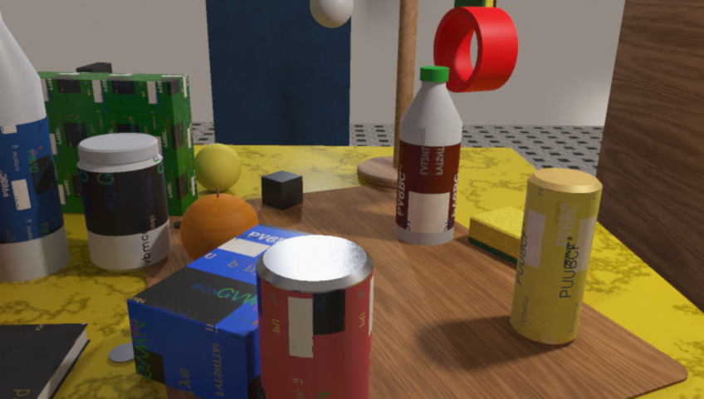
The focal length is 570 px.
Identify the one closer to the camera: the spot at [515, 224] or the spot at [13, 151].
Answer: spot at [13, 151]
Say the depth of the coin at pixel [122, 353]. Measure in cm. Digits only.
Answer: 43.3
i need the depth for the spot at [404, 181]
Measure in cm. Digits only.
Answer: 62.0
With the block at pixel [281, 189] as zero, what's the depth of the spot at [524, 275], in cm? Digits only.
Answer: -27.1
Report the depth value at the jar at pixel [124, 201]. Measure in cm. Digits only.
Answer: 52.9
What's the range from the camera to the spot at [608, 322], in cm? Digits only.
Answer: 48.4
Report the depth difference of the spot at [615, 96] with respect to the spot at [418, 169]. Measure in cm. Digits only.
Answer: 42.1
